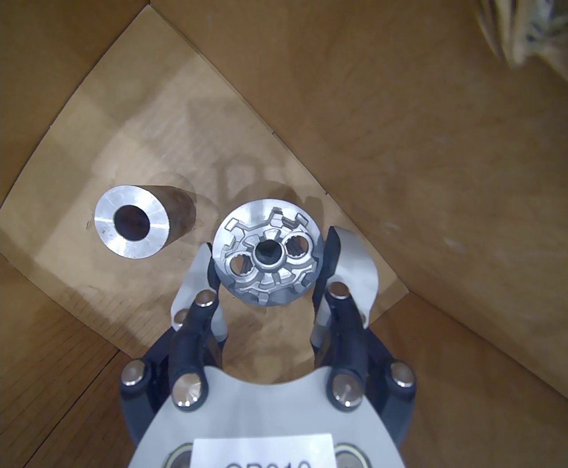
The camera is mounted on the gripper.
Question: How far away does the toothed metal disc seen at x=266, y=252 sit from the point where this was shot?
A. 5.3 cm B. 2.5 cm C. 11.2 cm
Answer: C

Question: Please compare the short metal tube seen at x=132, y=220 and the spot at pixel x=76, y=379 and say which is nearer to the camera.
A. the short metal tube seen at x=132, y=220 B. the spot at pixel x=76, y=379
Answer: A

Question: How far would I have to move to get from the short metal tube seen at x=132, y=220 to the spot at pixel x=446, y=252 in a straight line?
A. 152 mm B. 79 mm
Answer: A

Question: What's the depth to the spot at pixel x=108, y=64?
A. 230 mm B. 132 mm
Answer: B

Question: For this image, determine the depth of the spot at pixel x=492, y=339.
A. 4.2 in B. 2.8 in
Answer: A

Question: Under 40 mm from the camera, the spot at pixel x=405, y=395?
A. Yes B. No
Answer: B

